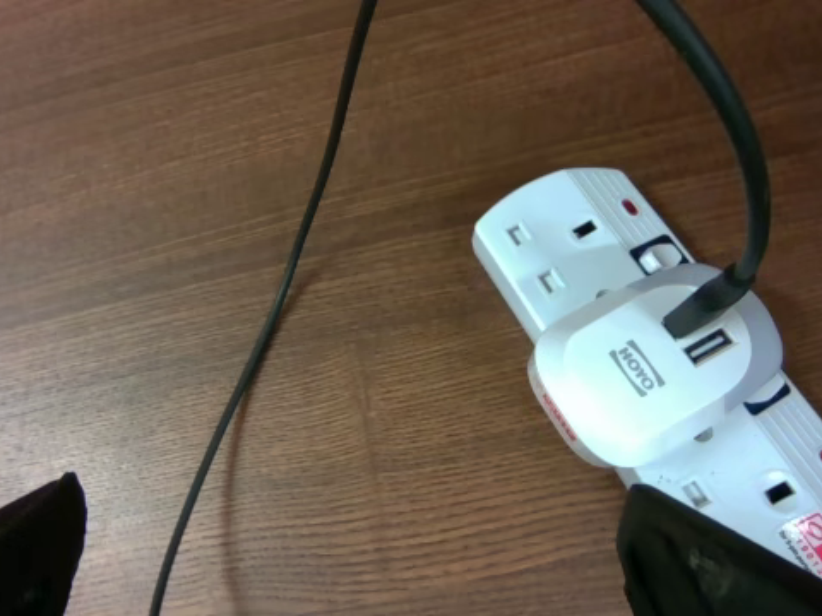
the white plug adapter at (637, 387) offset left or right ... Right by 8 cm
the white plug adapter at (637, 387) distance along gripper axis ... 7 cm
